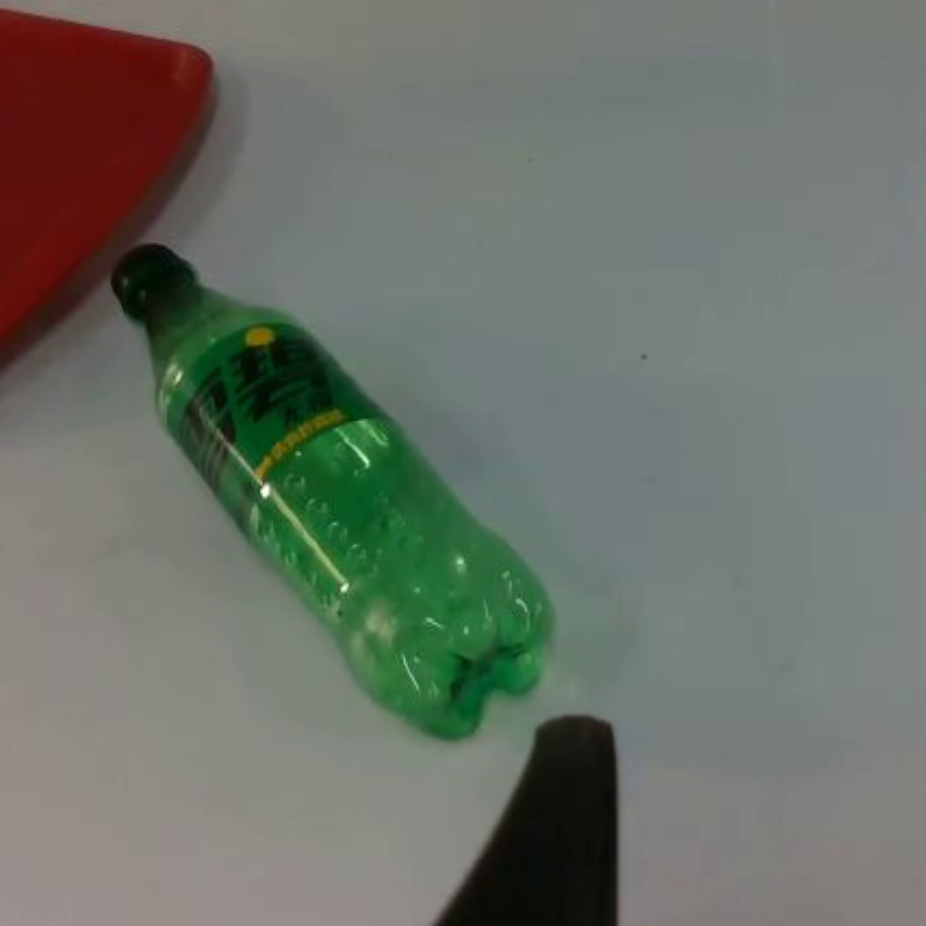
If the bottle were picked up and set down at the red tray seen at (31,126), it would have traveled across the image to the left.
Horizontally in the image, the bottle is, relative to the black cap seen at (148,272), to the right.
Camera depth of the red tray seen at (31,126) relative to the bottle: farther.
Sliding the red tray seen at (31,126) over to the bottle would move it in the image in this vertical direction: down.
Vertical direction of the bottle from the black cap seen at (148,272) in the frame: down
